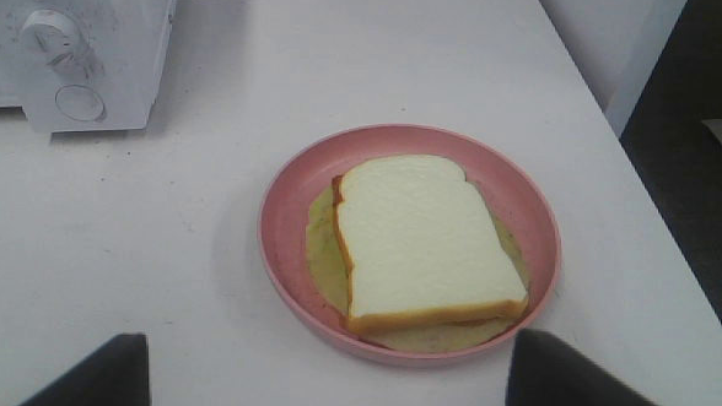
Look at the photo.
Seen from the wrist camera, the pink plate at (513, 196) is offset from the fingertips by 5.7 inches right.
Measured along the approach axis, the fingertips are short of the round button at (79, 102) by 15.4 inches.
From the current fingertip position, the microwave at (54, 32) is reached by moving 7.1 inches left, 1.5 inches up and 13.6 inches forward.
The arm's lateral step to align the jaws with the round button at (79, 102) is 7.4 inches left.
